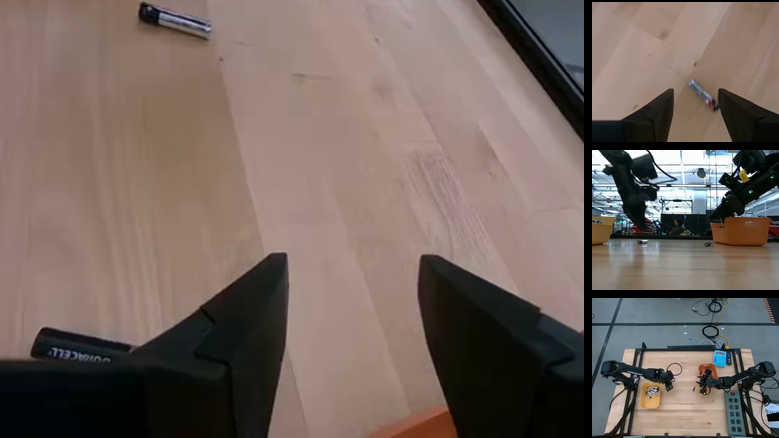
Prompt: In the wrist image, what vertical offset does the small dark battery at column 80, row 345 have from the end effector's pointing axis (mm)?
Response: down by 43 millimeters

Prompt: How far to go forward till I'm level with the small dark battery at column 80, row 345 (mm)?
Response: 23 millimeters

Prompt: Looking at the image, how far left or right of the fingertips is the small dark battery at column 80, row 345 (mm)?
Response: left by 88 millimeters

